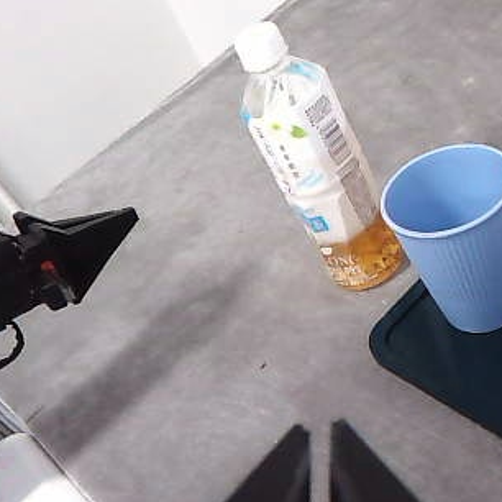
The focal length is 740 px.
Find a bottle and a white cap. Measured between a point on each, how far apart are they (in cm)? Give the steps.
Bottle: at (294, 117), depth ≈ 47.5 cm
White cap: at (261, 46), depth ≈ 46.3 cm
Offset across the image ≈ 4.6 cm
Depth offset = 47.5 − 46.3 = 1.2 cm
Total distance = √(offset across the image² + depth offset²) = √(4.6² + 1.2²) = 4.8 cm
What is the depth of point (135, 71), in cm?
139.0
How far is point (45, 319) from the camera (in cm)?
70.8
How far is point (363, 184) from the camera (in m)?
0.523
